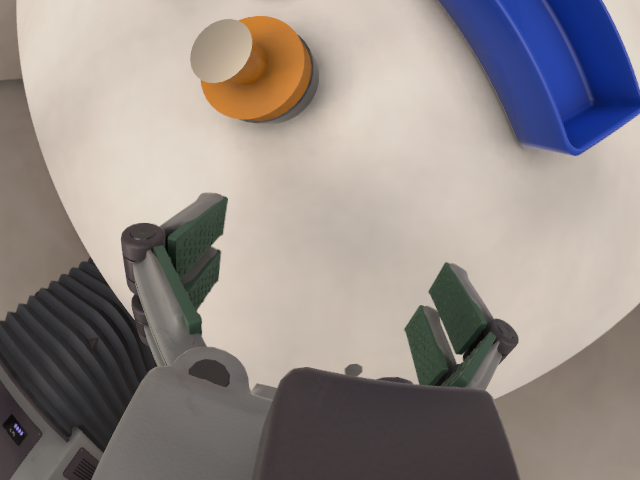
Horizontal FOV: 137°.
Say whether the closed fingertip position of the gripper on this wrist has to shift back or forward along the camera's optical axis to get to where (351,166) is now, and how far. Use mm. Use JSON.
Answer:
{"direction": "forward", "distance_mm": 103}

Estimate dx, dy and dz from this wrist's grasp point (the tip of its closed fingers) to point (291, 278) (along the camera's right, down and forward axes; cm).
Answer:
(-3.5, 2.6, 15.7)

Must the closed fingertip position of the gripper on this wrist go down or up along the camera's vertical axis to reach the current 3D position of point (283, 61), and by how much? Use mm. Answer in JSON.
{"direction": "up", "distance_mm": 145}

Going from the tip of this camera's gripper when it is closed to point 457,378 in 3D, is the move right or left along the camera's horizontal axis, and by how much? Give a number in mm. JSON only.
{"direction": "right", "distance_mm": 36}

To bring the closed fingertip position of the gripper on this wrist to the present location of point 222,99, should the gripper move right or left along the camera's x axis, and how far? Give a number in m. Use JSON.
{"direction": "left", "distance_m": 0.079}

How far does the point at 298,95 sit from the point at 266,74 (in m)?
0.03

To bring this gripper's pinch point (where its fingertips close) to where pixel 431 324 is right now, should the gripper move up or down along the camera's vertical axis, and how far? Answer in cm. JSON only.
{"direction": "down", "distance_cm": 2.8}

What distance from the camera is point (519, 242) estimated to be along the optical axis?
23.5 centimetres

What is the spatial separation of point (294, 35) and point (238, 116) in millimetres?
75

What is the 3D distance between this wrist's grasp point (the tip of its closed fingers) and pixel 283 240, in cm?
14.8

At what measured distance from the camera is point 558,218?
21.6cm

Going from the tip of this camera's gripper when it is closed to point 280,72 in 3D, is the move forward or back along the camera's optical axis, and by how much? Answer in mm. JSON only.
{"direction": "forward", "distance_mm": 29}

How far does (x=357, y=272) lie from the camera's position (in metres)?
0.28

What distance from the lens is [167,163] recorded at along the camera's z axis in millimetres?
262

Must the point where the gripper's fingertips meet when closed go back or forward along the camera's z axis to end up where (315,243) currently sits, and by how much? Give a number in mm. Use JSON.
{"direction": "forward", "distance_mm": 137}

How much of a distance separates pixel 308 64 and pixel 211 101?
0.08 m

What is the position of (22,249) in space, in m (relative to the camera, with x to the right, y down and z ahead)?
(-1.760, 0.056, 0.863)

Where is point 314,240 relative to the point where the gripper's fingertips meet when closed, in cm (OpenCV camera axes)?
(-0.9, -1.6, 13.6)

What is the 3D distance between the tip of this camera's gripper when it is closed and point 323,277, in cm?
15.2

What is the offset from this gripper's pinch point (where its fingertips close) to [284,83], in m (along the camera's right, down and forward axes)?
(-0.029, -0.129, 0.032)
